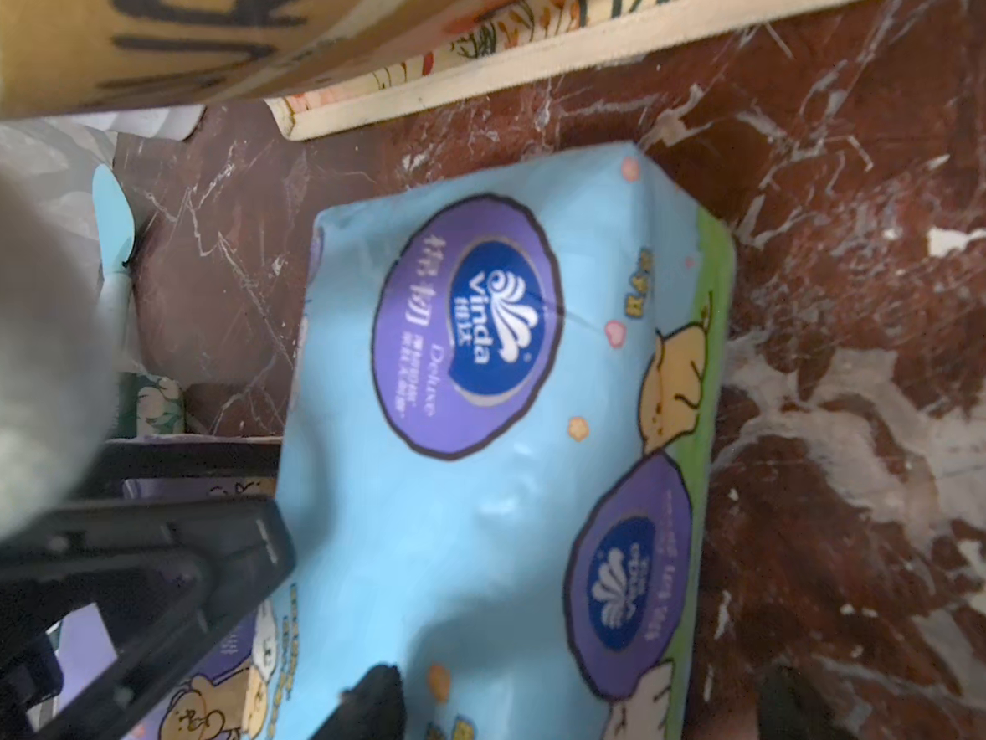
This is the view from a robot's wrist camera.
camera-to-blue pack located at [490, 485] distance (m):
0.10
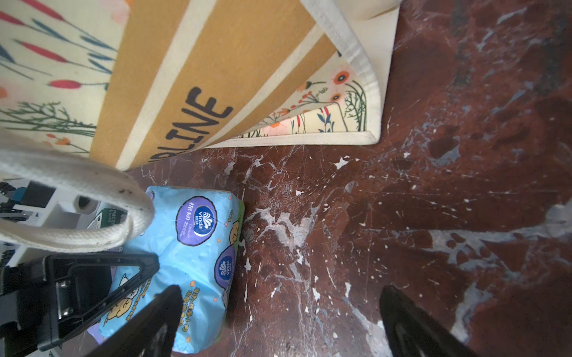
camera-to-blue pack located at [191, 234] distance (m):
0.20
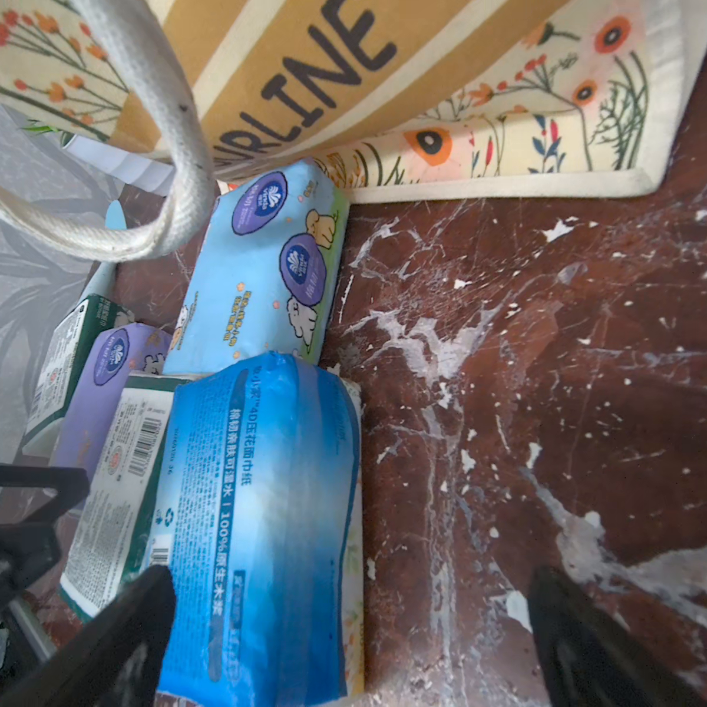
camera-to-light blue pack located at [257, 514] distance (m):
0.16
